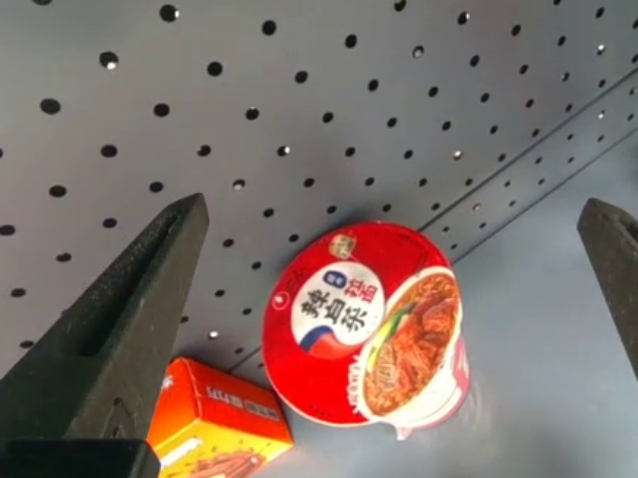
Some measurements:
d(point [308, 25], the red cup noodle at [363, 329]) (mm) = 131
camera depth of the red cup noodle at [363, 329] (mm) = 219
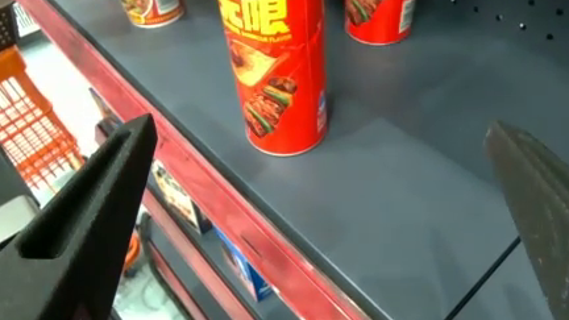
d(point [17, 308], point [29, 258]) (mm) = 10
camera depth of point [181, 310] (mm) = 1180
